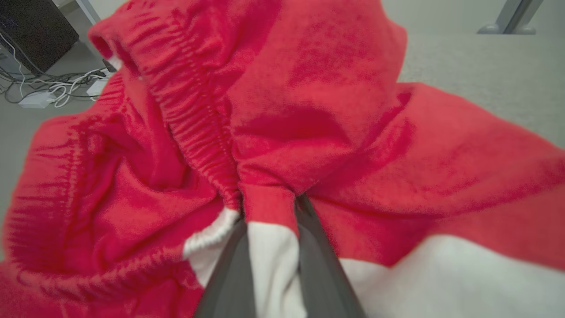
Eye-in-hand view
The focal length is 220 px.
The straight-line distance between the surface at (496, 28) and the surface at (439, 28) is 11.8 cm.
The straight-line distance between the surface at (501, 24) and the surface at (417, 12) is 18.1 cm.
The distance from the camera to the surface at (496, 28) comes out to 43.0 cm.
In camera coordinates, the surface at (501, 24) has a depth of 42.1 cm.
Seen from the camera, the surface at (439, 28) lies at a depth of 45.4 cm.
